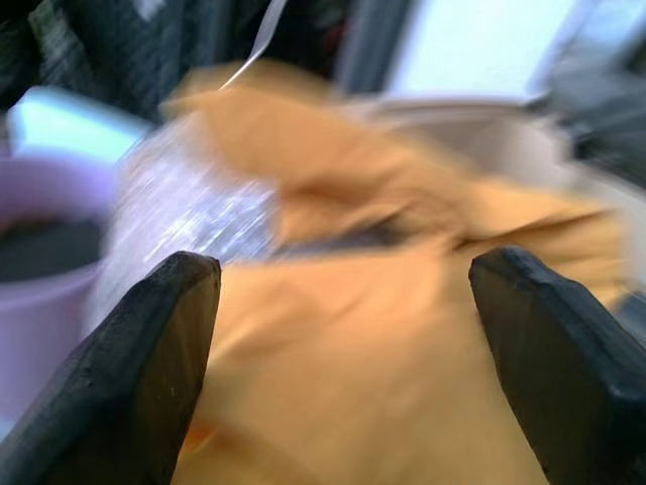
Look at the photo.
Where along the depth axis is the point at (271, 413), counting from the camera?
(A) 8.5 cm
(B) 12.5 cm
A
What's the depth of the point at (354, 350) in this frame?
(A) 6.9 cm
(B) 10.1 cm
B
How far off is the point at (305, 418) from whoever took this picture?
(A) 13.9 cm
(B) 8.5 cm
B
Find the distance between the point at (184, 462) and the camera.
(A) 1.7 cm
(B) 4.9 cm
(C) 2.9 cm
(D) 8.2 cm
D
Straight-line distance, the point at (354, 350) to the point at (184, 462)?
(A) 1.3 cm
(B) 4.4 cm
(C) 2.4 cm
B
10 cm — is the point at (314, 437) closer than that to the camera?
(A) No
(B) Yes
B
